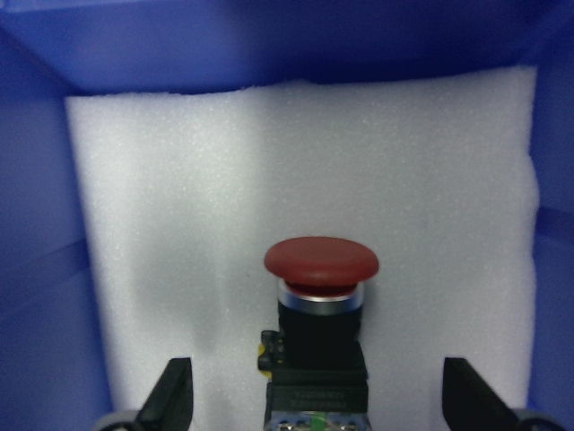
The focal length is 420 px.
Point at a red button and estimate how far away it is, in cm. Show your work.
Pixel: (317, 265)
Edge pixels: (265, 266), (378, 266)
Apparent span = 378 - 265 = 113 px
Physical span: about 3.6 cm
Distance from the camera = focal length * physical span / apparent span = 420 * 3.6 / 113 = 13.4 cm
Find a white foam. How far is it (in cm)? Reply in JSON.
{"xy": [413, 170], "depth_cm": 15.6}
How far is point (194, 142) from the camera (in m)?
0.155
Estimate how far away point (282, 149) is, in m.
0.155
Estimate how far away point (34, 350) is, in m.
0.128
